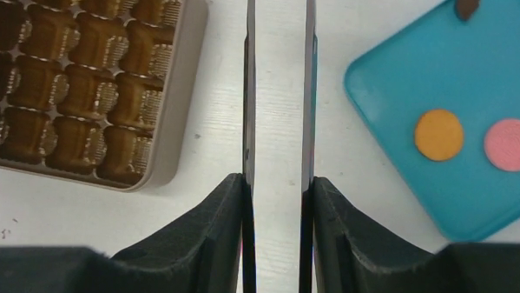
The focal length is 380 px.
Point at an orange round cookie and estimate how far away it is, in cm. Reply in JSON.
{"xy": [438, 130], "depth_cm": 31.7}
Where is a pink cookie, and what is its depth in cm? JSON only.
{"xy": [512, 141], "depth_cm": 31.5}
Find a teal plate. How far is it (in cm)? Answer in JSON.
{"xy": [453, 65], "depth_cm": 32.8}
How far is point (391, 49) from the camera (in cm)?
33.2
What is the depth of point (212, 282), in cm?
6.9
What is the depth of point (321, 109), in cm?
33.4
